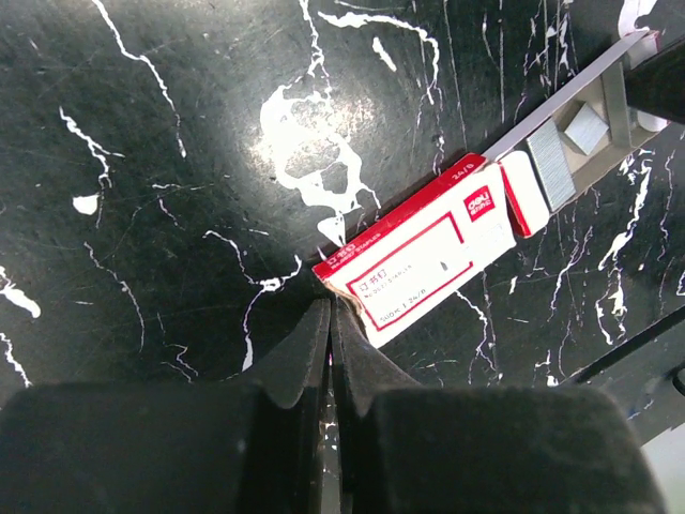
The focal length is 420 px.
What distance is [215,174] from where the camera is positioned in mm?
117

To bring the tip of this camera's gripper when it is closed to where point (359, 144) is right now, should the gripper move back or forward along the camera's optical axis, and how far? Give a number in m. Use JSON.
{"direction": "back", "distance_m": 0.021}

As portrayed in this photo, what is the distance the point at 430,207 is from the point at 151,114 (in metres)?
0.085

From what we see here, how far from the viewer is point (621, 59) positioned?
0.476 feet

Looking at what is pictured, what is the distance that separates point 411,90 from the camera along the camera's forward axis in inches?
5.01

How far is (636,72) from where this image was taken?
5.69 inches

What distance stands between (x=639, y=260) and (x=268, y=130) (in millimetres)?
202

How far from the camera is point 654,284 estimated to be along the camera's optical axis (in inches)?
8.96

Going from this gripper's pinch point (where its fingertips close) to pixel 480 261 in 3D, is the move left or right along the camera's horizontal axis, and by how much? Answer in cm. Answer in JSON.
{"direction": "right", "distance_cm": 5.5}

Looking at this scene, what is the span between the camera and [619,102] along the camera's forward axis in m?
0.153

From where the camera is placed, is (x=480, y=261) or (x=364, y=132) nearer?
(x=364, y=132)

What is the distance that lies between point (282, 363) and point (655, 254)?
22.0 cm

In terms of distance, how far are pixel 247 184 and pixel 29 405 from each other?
94 mm

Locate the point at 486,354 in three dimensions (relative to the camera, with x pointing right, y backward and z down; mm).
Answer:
(72, -199, 45)

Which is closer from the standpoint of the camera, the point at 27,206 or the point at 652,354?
the point at 27,206

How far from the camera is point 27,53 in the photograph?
0.091m

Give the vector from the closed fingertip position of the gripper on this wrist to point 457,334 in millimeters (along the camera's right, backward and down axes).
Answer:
(56, -35, 15)

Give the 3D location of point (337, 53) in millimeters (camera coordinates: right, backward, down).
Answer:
(1, -115, -57)

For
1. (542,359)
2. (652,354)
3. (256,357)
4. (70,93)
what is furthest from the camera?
(652,354)

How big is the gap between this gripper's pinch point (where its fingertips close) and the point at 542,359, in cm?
13.5

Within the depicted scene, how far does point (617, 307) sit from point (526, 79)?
148mm

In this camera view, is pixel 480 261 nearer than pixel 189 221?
No

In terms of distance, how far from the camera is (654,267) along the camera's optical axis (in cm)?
22.0

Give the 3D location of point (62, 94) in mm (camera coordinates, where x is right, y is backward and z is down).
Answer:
(-63, -96, -39)

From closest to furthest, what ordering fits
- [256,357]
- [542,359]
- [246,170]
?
[246,170]
[256,357]
[542,359]

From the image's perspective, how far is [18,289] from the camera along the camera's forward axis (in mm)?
111

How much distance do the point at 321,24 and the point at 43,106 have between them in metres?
0.071
